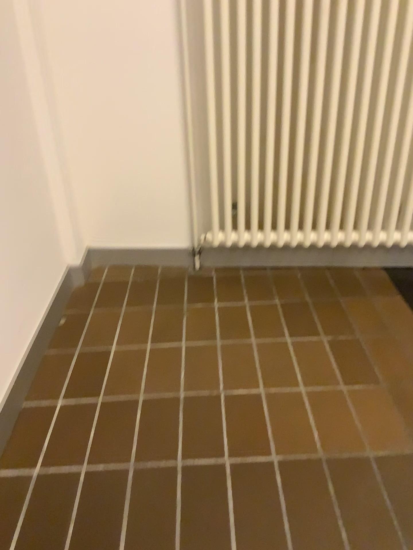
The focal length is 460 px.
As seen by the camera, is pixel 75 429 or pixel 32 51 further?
pixel 32 51

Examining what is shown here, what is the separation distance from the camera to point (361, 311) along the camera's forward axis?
57.7 inches

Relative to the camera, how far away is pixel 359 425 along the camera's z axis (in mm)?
1059

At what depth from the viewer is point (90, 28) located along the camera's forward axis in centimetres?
143

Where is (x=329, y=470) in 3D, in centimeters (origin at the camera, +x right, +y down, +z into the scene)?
(26, 41, 96)

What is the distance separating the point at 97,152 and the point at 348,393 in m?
1.15

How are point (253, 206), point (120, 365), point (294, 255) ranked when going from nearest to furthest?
point (120, 365) → point (253, 206) → point (294, 255)

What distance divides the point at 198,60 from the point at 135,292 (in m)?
0.79

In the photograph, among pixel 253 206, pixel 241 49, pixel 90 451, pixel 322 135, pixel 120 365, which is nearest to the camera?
pixel 90 451

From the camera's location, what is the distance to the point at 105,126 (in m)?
1.58

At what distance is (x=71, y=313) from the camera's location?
1.51 m

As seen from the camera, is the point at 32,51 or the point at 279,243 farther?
the point at 279,243

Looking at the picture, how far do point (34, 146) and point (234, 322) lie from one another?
0.80 meters

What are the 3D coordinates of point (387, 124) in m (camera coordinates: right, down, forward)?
(0.55, -0.46, 1.41)

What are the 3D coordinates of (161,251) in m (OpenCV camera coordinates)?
(-0.18, -0.09, 1.81)

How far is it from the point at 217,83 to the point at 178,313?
0.73m

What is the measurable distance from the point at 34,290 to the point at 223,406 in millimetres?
628

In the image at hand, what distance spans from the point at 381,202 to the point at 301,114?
40 centimetres

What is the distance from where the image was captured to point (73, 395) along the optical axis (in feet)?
3.90

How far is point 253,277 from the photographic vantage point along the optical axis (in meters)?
1.68

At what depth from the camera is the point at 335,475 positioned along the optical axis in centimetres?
96

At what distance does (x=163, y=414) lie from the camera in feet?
3.67

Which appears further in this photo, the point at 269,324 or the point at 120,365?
the point at 269,324
